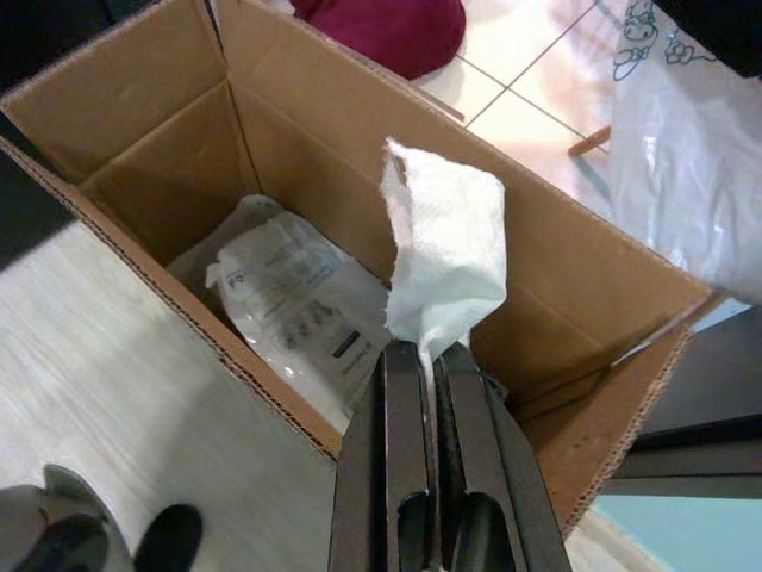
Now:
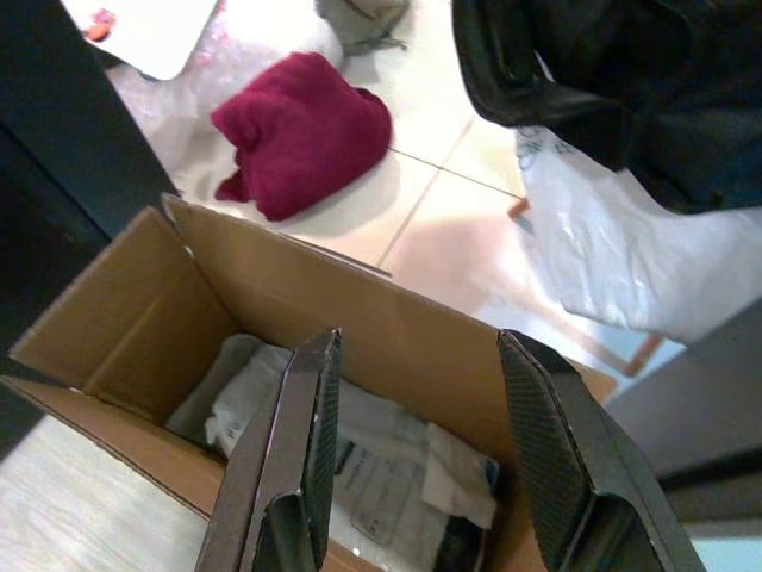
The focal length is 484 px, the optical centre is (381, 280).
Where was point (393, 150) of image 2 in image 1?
[460, 58]
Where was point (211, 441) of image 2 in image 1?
[209, 285]
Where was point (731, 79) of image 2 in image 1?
out of view
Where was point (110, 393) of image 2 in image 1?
[109, 207]
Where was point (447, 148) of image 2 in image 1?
[517, 68]
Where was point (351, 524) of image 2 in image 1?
[342, 409]
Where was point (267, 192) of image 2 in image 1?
hidden
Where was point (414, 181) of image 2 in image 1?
[477, 94]
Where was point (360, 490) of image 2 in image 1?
[357, 380]
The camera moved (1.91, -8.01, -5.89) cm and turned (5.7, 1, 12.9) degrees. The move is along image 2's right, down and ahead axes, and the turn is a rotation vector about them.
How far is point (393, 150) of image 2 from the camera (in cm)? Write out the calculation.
Match in image 1: (460, 58)
Lens distortion: small
Corrected for the turn = (460, 58) rotated by (-5.7, -1, -12.9) degrees = (404, 103)
Disparity in y = 103 - 150 = -47 px
Pixels from centre = 103 - 280 = -177 px
Depth = (focal length · move down - pixels from centre · move ahead) / disparity = (484 · (-8.01) - (-177) · (-5.89)) / (-47) = (-3876.84 - 1042.53) / (-47) = -4919.37 / (-47) = 104.7 cm
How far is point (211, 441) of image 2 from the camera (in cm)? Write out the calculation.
Match in image 1: (209, 285)
Lens distortion: small
Corrected for the turn = (209, 285) rotated by (-5.7, -1, -12.9) degrees = (209, 373)
Disparity in y = 373 - 441 = -68 px
Pixels from centre = 373 - 280 = 93 px
Depth = (focal length · move down - pixels from centre · move ahead) / disparity = (484 · (-8.01) - 93 · (-5.89)) / (-68) = (-3876.84 - (-547.77)) / (-68) = -3329.07 / (-68) = 49.0 cm
